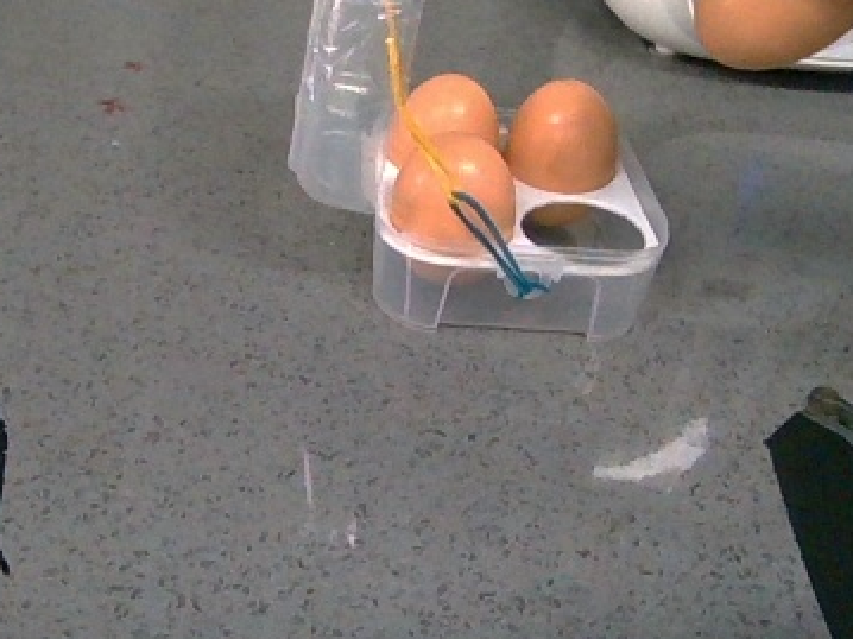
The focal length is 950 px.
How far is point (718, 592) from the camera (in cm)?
24.1
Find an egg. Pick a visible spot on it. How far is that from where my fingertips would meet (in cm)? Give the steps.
Where the fingertips would meet: pixel (387, 423), depth ~ 10.2 cm
Egg: pixel (763, 20), depth ~ 22.9 cm
Ahead = object depth - fingertip depth = 22.9 - 10.2 = 12.7 cm
Right of the fingertips ~ 10.3 cm
Down from the fingertips ~ -7.1 cm
Distance = sqrt(ahead**2 + right**2 + down**2) = sqrt(12.7**2 + 10.3**2 + (-7.1)**2) = 17.8 cm
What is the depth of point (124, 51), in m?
0.517
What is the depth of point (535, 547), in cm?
25.0
